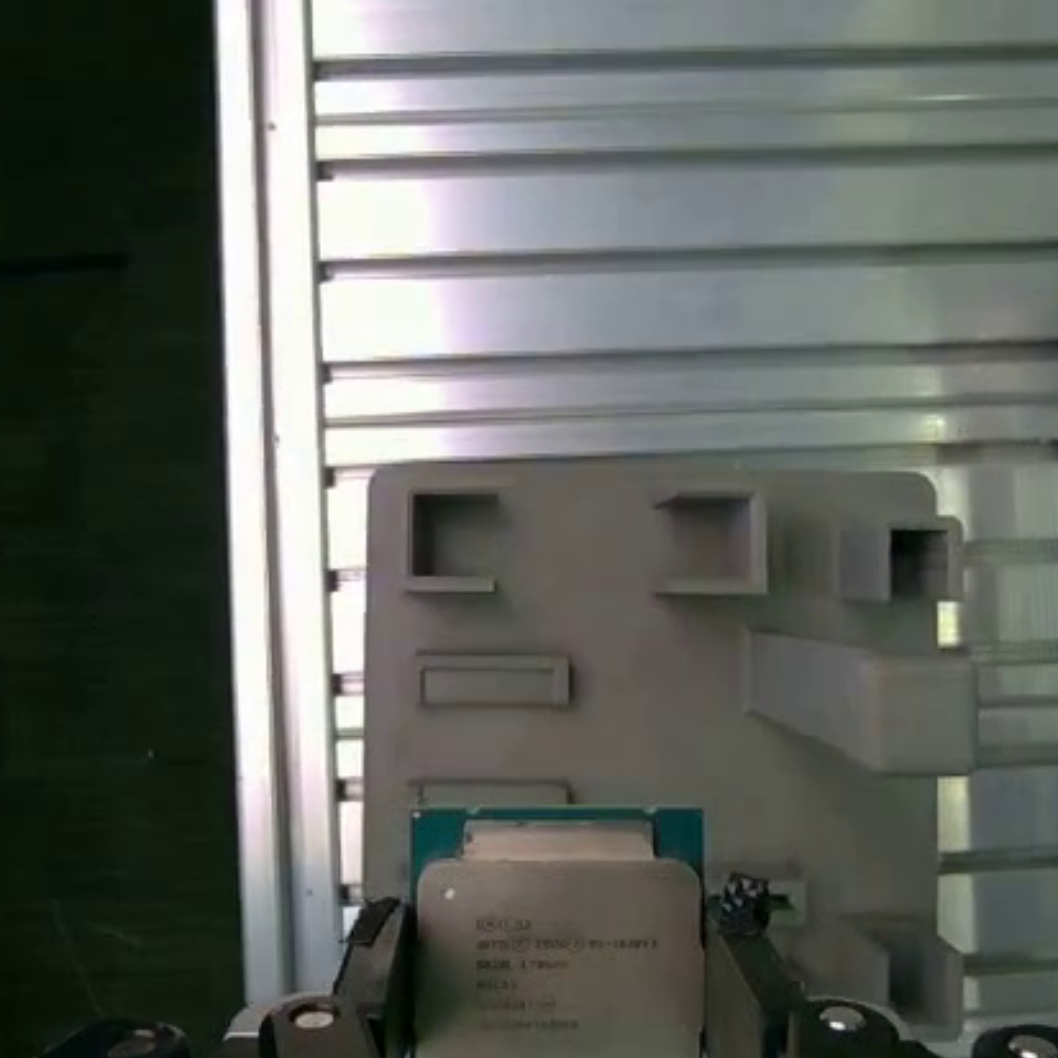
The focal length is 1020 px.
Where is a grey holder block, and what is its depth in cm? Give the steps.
Location: (897, 710)
Edge pixels: (854, 761), (867, 649)
Size in pixels = sqrt((867 - 854)^2 + (761 - 649)^2) = 113 px
True size: about 2.8 cm
Depth = focal length * true size / size in pixels = 1020 * 2.8 / 113 = 25.3 cm
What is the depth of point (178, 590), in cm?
121.1
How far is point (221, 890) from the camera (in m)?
1.197
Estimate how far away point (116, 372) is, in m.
1.218
